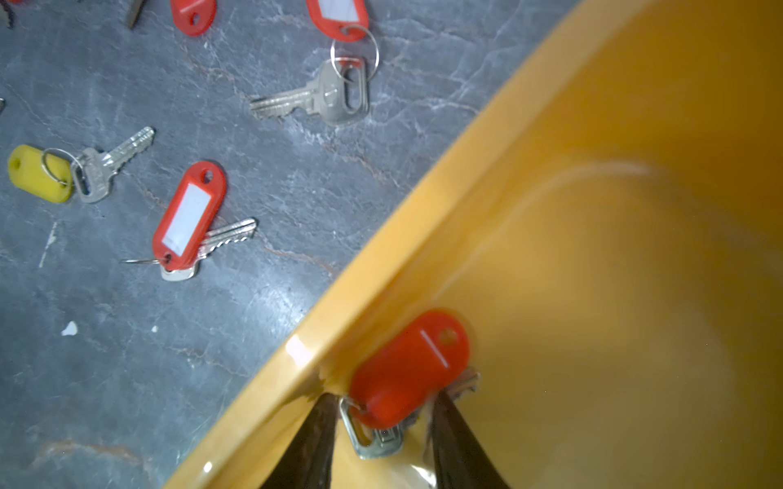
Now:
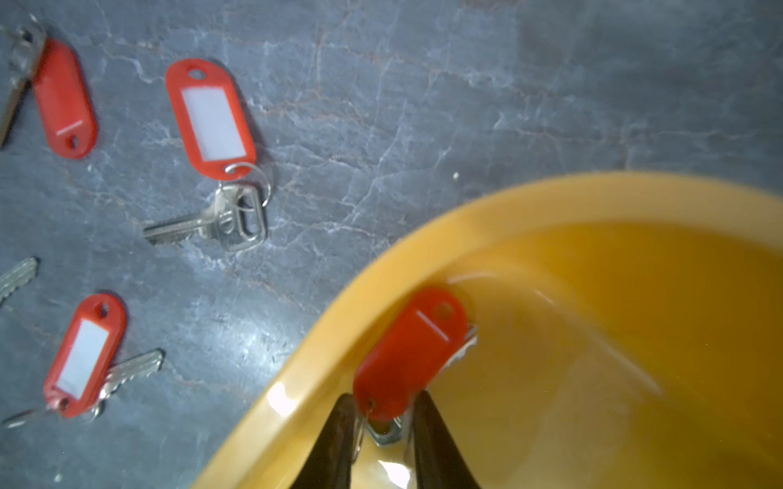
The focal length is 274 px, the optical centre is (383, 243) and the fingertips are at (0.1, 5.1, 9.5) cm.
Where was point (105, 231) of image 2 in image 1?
[214, 104]
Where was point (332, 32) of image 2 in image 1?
out of view
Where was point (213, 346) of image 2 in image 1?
[305, 219]
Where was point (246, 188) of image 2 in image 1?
[351, 63]
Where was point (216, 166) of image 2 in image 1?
[334, 25]
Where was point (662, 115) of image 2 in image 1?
out of view
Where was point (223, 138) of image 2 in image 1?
[338, 4]
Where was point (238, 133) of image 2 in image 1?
[352, 1]
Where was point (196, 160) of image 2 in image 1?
[317, 16]
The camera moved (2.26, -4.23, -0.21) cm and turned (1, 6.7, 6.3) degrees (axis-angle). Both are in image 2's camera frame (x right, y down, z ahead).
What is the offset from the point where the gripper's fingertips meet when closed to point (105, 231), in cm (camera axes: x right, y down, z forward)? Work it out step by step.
Same point in image 1: (214, 104)
Lens distortion: small
With the camera's turn undone = (214, 104) rotated by (-1, -6.7, -6.3) degrees = (152, 121)
Shift in y = 121 - 231 = -110 px
Pixels from centre = 121 - 243 = -122 px
Depth = (focal length · move down - pixels from centre · move ahead) / shift = (274 · (-4.23) - (-122) · (-0.21)) / (-110) = (-1159.02 - 25.62) / (-110) = -1184.64 / (-110) = 10.8 cm
Right of the camera = (x - centre x) · depth / focal length = (105 - 383) · 10.8 / 274 = -11.0 cm
Down from the camera = (y - centre y) · depth / focal length = (231 - 243) · 10.8 / 274 = -0.5 cm
Offset = (right, down, depth) - fingertips = (-11.0, -0.5, 10.8) - (0.1, 5.1, 9.5) = (-11.1, -5.6, 1.3) cm
Would the fingertips close on that exact spot? no
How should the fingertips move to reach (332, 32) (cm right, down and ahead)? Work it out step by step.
Same point in image 1: out of view, so can't triangulate
Estimated depth ≈ 10.7 cm
Right of the camera ≈ -2.0 cm
Down from the camera ≈ -7.7 cm
Offset = (right, down, depth) - fingertips = (-2.0, -7.7, 10.7) - (0.1, 5.1, 9.5) = (-2.1, -12.8, 1.2) cm
Would the fingertips close on that exact spot? no
